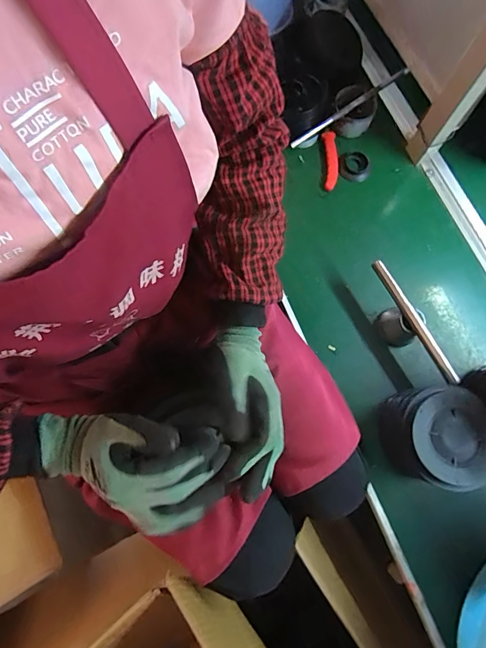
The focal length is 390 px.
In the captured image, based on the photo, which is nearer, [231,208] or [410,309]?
[231,208]

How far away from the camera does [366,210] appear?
68.0 cm

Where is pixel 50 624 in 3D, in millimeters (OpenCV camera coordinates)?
(-304, 472, 645)

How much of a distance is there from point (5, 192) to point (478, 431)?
21.59 inches

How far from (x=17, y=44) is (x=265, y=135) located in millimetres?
251

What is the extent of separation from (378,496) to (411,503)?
0.046 m

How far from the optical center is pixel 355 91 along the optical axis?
2.122 feet

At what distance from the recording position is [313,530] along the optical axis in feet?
2.066

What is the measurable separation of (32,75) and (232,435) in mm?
283

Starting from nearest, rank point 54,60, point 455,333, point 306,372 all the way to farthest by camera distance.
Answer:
1. point 54,60
2. point 306,372
3. point 455,333

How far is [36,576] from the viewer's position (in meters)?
0.572

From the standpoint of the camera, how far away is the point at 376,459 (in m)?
0.570

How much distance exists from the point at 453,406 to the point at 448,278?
0.832ft

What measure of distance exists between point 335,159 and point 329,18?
26.1cm

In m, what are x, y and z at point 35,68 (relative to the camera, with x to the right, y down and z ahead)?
(-0.096, -0.119, 0.175)

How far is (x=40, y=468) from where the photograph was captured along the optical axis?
1.182ft

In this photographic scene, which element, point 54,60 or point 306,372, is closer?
point 54,60

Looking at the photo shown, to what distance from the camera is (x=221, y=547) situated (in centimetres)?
44.8

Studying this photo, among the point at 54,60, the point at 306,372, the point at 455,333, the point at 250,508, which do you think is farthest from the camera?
the point at 455,333

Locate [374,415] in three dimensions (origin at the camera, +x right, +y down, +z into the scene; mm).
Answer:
(197, 135, 591)

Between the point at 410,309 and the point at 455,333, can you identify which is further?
the point at 455,333

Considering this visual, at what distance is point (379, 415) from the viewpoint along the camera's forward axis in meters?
0.589

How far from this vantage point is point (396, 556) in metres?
0.554
